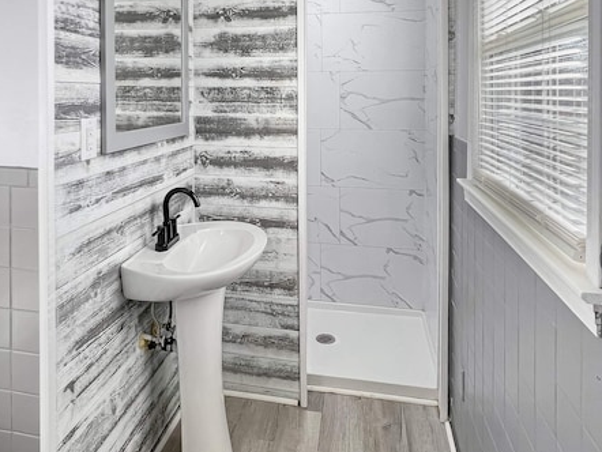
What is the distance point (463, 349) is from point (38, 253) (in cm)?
166

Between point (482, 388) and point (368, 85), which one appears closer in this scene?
point (482, 388)

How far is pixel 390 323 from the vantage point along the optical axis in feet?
12.3

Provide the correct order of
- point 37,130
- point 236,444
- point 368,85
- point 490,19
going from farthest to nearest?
point 368,85
point 236,444
point 490,19
point 37,130

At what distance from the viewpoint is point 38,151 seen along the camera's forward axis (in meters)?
1.47

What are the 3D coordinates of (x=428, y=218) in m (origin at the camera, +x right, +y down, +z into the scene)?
(0.81, -0.05, 3.57)

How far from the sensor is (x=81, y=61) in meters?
1.64

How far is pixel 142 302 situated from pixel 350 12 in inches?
94.2

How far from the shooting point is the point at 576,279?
964mm

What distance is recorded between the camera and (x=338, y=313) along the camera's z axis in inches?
153

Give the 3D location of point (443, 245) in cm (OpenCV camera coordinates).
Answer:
(66, 9, 262)

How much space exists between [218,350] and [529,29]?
156cm

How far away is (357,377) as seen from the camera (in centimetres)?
297

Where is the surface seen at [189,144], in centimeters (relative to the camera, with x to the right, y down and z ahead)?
(-54, -40, 265)

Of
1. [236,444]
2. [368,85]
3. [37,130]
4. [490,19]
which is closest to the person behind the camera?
[37,130]

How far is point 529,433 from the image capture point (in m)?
1.36

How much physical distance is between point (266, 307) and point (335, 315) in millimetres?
1166

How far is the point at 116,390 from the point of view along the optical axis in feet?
6.63

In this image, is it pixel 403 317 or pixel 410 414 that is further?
pixel 403 317

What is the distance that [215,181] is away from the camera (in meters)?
2.74

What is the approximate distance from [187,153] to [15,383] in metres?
1.36

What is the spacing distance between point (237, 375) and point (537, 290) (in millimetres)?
1902

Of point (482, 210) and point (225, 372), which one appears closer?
point (482, 210)
